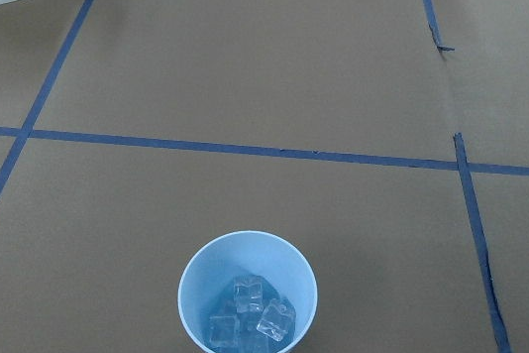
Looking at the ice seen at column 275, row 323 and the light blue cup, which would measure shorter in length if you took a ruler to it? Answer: ice
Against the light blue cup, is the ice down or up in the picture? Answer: down
